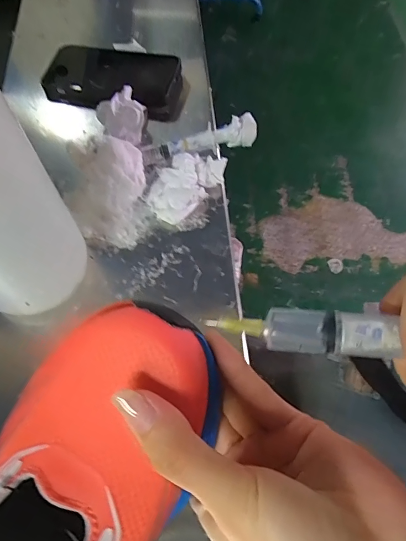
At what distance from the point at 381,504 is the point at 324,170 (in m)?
1.356

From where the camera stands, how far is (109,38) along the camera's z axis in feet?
1.564

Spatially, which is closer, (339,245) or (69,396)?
(69,396)

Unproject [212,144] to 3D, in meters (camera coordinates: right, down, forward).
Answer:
(0.009, -0.119, 0.366)

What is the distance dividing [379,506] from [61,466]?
120mm

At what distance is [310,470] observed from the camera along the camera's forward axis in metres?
0.170

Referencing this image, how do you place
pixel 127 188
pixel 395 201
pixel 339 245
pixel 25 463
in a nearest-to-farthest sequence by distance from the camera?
pixel 25 463
pixel 127 188
pixel 339 245
pixel 395 201

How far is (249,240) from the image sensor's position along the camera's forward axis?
1.198m

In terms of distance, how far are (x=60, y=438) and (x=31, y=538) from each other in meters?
0.033

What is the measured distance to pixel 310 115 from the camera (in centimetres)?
136.4

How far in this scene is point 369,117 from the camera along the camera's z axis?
1.427 meters

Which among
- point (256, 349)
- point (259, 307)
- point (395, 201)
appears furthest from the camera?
point (395, 201)

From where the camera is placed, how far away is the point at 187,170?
0.357 meters

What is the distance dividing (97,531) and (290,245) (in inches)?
43.56

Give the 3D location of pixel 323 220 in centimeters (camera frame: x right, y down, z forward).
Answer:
(38.3, -15.9, 122.9)

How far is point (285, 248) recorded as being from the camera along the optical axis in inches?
46.67

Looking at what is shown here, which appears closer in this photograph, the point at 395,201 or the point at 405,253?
the point at 405,253

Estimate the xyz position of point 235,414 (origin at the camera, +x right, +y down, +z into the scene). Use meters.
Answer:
(0.016, 0.069, 0.186)

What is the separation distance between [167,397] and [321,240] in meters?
1.121

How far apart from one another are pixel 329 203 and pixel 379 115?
47.1 centimetres

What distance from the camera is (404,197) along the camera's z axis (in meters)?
1.360

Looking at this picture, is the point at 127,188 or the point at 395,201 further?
the point at 395,201

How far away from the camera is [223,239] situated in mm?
345
